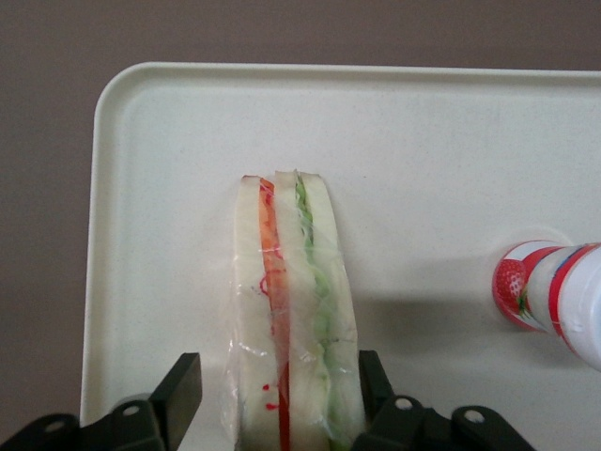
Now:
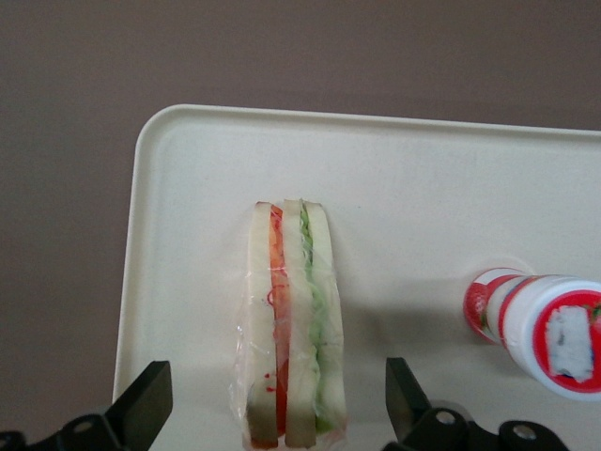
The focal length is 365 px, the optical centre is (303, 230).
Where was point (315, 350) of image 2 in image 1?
[323, 350]
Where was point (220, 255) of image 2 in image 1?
[202, 241]
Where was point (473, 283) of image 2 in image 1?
[504, 259]
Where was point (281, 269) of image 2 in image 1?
[275, 250]
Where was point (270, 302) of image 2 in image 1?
[264, 290]
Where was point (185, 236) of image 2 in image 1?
[159, 221]
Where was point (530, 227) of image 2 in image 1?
[566, 192]
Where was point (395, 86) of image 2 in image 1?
[401, 33]
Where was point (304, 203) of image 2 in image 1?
[300, 174]
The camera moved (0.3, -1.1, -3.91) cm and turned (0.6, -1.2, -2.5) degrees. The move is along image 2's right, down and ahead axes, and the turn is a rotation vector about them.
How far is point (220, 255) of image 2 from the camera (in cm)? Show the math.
Match in image 1: (202, 241)
Lens distortion: small
Without the rotation = (202, 241) rotated by (-0.6, 1.2, 2.5) degrees = (210, 241)
Shift in y = 241 − 255 = -14 px
Pixels from centre = 241 − 230 = 11 px
Depth = (focal length × move down − pixels from centre × move ahead) / shift = (365 × (-1.1) − 11 × (-3.91)) / (-14) = (-401.5 − (-43.01)) / (-14) = -358.49 / (-14) = 25.6 cm
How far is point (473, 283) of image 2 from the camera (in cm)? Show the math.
Match in image 1: (504, 259)
Lens distortion: small
Without the rotation = (504, 259) rotated by (-0.6, 1.2, 2.5) degrees = (513, 272)
Shift in x = 513 − 473 = 40 px
Pixels from centre = 513 − 303 = 210 px
Depth = (focal length × move right − pixels from centre × move ahead) / shift = (365 × 0.3 − 210 × (-3.91)) / 40 = (109.5 − (-821.1)) / 40 = 930.6 / 40 = 23.3 cm
